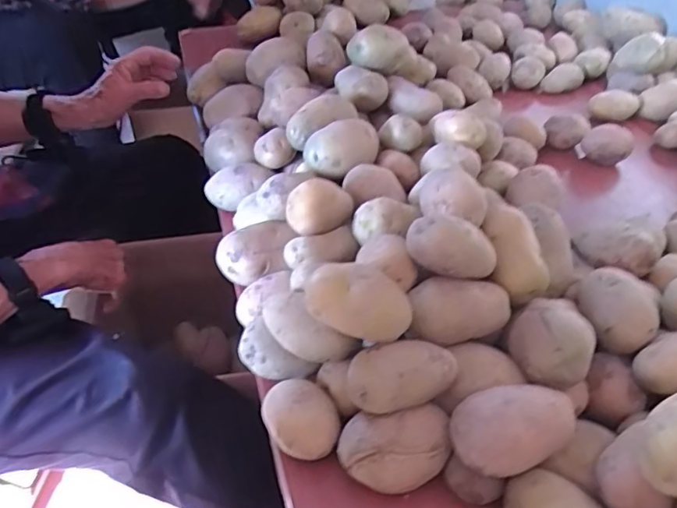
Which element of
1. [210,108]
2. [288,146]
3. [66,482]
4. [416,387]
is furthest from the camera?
[66,482]

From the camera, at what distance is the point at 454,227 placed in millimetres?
385

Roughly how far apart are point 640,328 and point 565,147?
375 millimetres

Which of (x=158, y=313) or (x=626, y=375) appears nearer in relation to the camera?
(x=626, y=375)

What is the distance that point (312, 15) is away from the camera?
956 millimetres

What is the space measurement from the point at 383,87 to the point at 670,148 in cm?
40.1

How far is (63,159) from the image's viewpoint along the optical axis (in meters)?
0.75

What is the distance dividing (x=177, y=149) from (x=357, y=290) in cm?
58.1

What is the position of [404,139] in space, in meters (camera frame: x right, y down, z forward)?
(0.073, -0.127, 0.596)

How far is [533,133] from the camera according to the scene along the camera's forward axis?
686mm

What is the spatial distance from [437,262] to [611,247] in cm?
20.4

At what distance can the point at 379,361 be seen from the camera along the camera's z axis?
375 millimetres

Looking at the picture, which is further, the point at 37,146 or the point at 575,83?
the point at 575,83

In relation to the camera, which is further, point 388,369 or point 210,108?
point 210,108

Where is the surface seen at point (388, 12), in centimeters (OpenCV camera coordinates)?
(9.6, -46.1, 102.2)

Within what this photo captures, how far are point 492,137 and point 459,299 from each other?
0.940 ft

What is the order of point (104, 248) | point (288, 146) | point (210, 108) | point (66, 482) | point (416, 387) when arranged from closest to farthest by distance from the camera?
point (416, 387) → point (288, 146) → point (104, 248) → point (210, 108) → point (66, 482)

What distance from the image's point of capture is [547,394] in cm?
35.7

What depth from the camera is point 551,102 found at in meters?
0.85

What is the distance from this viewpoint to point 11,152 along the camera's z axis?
72.6 cm

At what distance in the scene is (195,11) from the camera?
106.5 centimetres

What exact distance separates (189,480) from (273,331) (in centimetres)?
24.3

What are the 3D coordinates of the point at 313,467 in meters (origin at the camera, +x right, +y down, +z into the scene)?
(-0.018, 0.156, 0.393)
